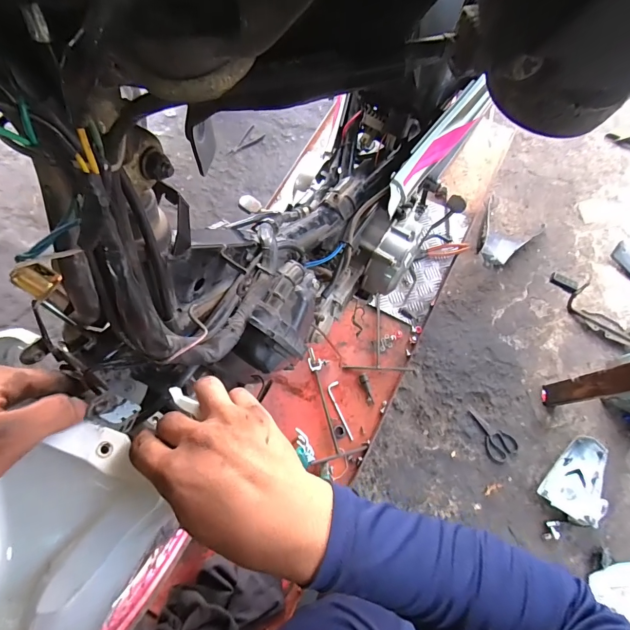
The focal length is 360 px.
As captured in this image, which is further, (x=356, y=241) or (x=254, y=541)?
(x=356, y=241)

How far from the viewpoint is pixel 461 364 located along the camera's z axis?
140.6 centimetres

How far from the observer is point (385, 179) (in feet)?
2.019

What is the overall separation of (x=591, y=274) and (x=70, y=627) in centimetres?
183.2

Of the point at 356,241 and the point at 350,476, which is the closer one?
the point at 356,241

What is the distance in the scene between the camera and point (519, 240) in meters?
1.522

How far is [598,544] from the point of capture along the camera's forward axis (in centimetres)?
118.2

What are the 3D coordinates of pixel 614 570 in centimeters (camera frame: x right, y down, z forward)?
(91.6, 78.2, 111.4)

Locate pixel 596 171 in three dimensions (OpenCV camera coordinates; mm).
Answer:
(1270, -647, 1641)

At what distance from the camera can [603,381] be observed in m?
1.029

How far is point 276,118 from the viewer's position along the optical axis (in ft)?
6.067

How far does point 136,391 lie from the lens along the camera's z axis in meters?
0.309

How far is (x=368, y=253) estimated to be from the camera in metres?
0.693

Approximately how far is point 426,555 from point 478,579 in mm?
41

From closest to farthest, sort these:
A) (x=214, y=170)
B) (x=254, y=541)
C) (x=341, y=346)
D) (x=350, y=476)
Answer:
(x=254, y=541)
(x=350, y=476)
(x=341, y=346)
(x=214, y=170)

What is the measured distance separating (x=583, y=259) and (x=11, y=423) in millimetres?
1863

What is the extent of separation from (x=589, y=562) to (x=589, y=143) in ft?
5.568

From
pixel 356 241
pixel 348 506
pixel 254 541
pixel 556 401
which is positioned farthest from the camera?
pixel 556 401

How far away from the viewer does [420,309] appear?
1.047 metres

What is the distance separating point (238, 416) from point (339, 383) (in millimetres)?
760

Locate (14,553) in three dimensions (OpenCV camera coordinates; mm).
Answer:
(-225, 178, 272)

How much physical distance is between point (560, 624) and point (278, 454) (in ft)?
0.719

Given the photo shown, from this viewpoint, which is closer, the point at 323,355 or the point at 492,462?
the point at 323,355
